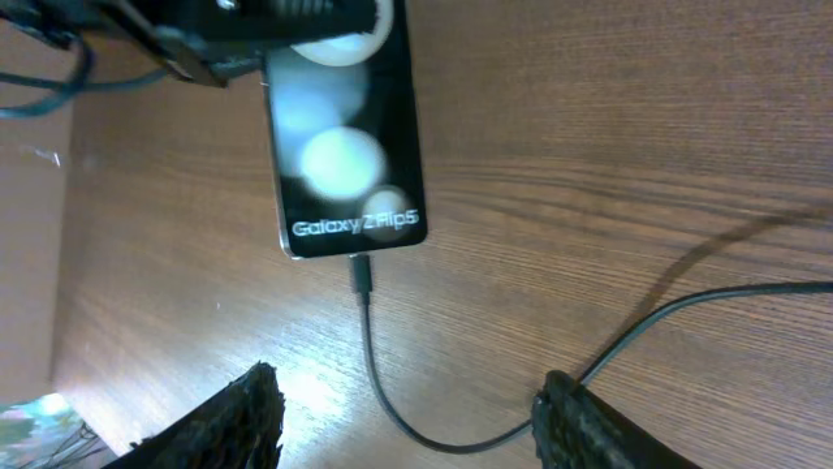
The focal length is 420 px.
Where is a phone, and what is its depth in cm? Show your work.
Position in the image: (340, 82)
Endpoints: (335, 38), (355, 252)
Apparent size = √((355 - 335)² + (252 - 38)²) = 215 px
Actual size ≈ 10.0 cm
Depth = focal length × actual size / apparent size = 420 × 10.0 / 215 = 19.5 cm
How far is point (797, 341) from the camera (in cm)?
18.5
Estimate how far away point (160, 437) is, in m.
0.062
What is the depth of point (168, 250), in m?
0.494
